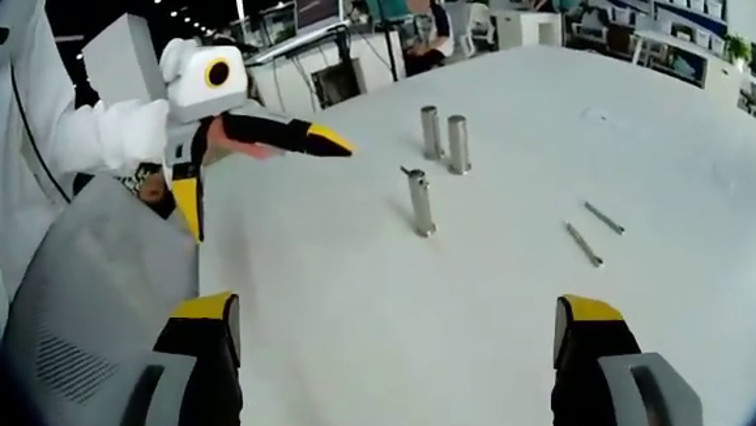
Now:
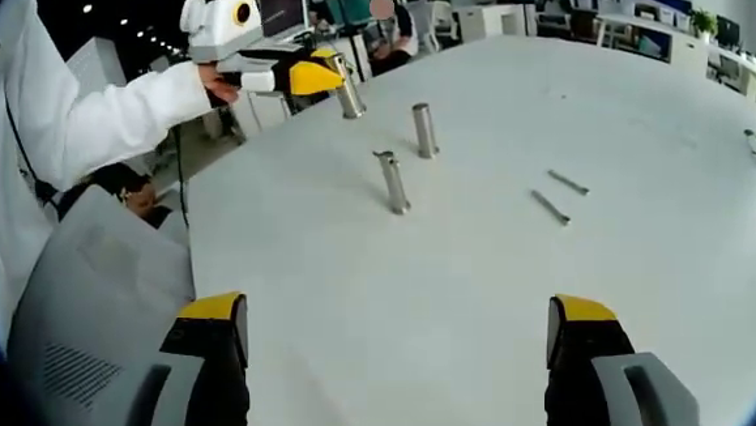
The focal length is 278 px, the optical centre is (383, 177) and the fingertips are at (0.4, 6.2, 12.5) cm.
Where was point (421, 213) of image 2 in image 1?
[447, 237]
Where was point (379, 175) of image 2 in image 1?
[406, 193]
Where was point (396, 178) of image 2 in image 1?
[424, 199]
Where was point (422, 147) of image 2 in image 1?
[454, 162]
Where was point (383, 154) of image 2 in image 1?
[412, 173]
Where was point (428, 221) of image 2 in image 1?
[455, 247]
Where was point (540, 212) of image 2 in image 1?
[573, 250]
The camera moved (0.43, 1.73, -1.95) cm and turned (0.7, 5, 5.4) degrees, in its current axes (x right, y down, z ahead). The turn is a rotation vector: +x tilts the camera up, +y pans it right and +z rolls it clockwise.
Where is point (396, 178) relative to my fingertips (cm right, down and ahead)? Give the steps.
Same point in image 1: (424, 199)
Lens distortion: small
Without the rotation = (424, 199) rotated by (-0.7, -5, -5.4) degrees = (402, 199)
Parallax in y = 199 - 178 = 21 px
Pixels from centre = 199 - 177 = 22 px
Depth = (focal length × move down - pixels from centre × move ahead) / parallax = (278 × 1.73 - 22 × (-1.95)) / 21 = (480.94 - (-42.9)) / 21 = 523.84 / 21 = 24.9 cm
Right of the camera = (x - centre x) × depth / focal length = (396 - 383) × 24.9 / 278 = 1.2 cm
Down from the camera = (y - centre y) × depth / focal length = (178 - 177) × 24.9 / 278 = 0.1 cm
From the fingertips = (right, down, depth) - fingertips = (1.2, 0.1, 24.9) - (0.4, 6.2, 12.5) = (0.8, -6.1, 12.4) cm
Would the fingertips close on that exact spot? no
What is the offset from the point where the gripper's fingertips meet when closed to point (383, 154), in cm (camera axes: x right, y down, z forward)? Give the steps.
Same point in image 1: (412, 173)
Lens distortion: small
Without the rotation = (412, 173) rotated by (-0.7, -5, -5.4) degrees = (387, 175)
Parallax in y = 175 - 154 = 21 px
Pixels from centre = 175 - 177 = -2 px
Depth = (focal length × move down - pixels from centre × move ahead) / parallax = (278 × 1.73 - (-2) × (-1.95)) / 21 = (480.94 - 3.9) / 21 = 477.04 / 21 = 22.7 cm
Right of the camera = (x - centre x) × depth / focal length = (383 - 383) × 22.7 / 278 = 0.0 cm
Down from the camera = (y - centre y) × depth / focal length = (154 - 177) × 22.7 / 278 = -1.9 cm
From the fingertips = (right, down, depth) - fingertips = (0.0, -1.9, 22.7) - (0.4, 6.2, 12.5) = (-0.4, -8.1, 10.2) cm
Would the fingertips close on that exact spot? no
